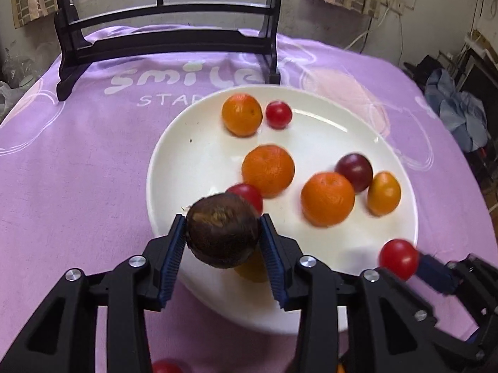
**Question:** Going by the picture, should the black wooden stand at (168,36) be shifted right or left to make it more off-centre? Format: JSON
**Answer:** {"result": "left"}

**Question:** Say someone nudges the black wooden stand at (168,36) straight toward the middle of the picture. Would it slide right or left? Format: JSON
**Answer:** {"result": "right"}

